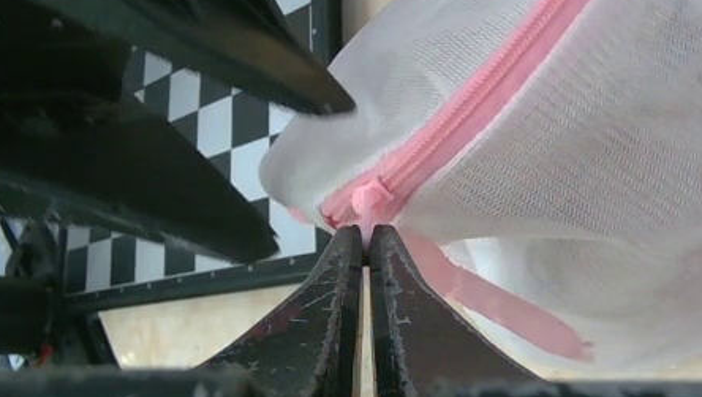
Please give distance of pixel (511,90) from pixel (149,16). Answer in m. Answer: ~0.077 m
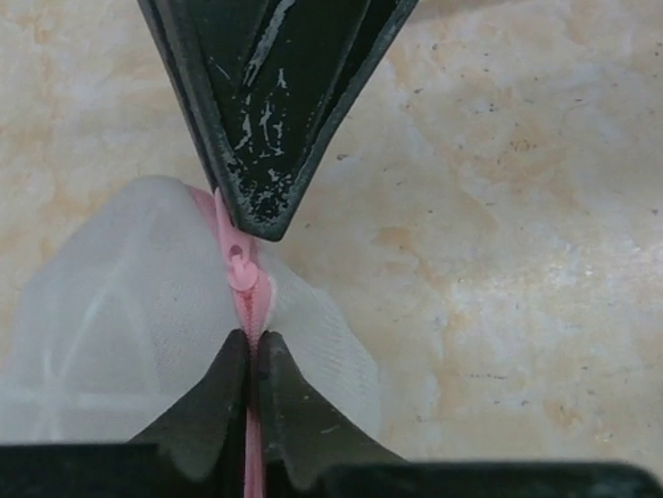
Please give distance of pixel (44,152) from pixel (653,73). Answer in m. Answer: ~0.361 m
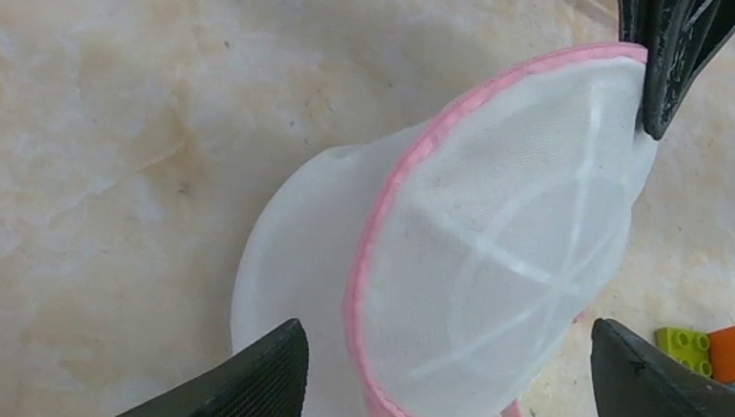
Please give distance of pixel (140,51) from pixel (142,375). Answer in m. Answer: ~0.161 m
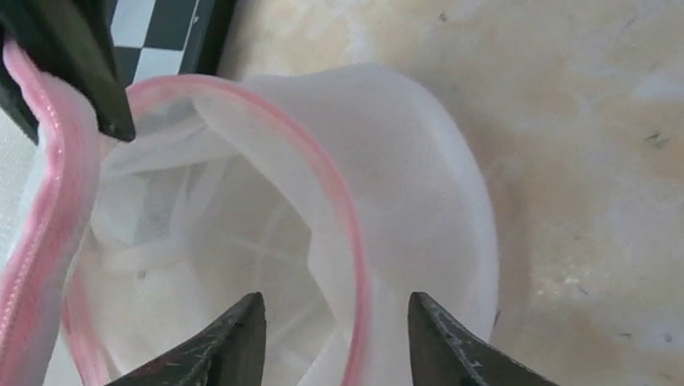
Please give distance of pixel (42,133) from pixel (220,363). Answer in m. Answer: ~0.051 m
